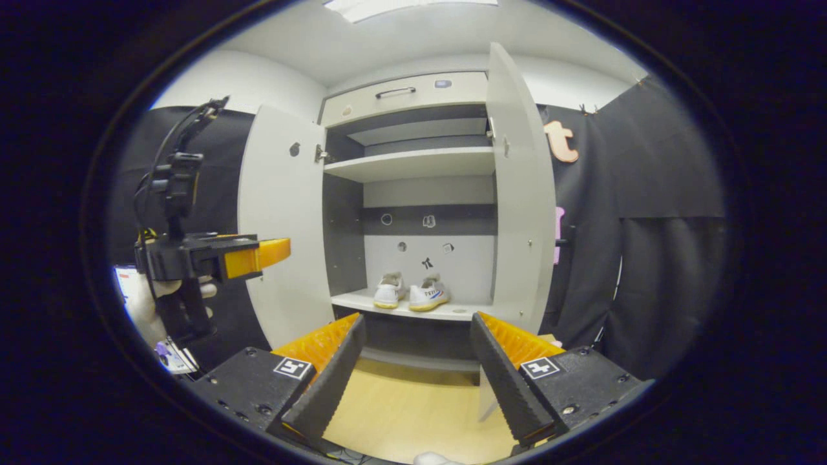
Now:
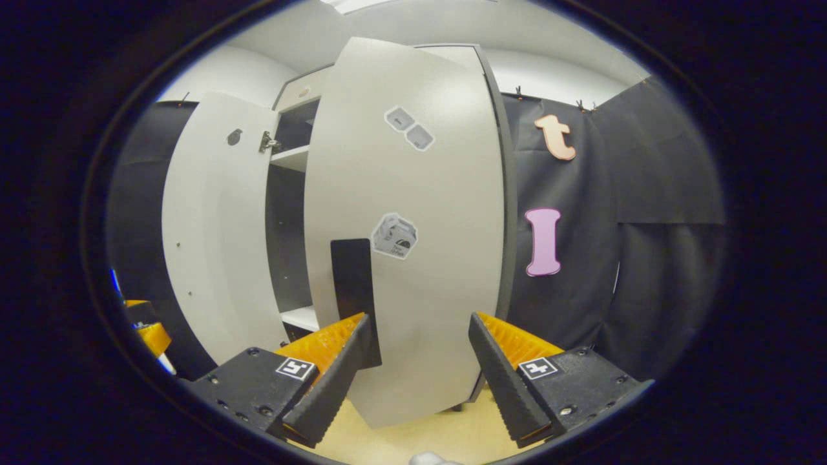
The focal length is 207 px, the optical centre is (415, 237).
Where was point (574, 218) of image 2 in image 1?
[578, 215]
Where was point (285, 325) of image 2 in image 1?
[334, 307]
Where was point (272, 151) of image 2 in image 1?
[325, 161]
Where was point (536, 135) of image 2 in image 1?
[543, 142]
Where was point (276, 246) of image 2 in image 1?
[330, 240]
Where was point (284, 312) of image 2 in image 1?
[334, 296]
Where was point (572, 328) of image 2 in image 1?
[579, 316]
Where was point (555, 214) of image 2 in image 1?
[560, 211]
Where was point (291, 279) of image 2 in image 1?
[340, 268]
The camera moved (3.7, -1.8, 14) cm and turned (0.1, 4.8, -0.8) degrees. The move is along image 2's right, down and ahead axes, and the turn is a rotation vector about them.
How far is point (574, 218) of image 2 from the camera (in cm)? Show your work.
In image 1: (578, 215)
Lens distortion: too large to triangulate
Depth ≈ 70.9 cm
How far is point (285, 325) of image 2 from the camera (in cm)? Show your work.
In image 1: (334, 307)
Lens distortion: too large to triangulate
Depth ≈ 41.5 cm
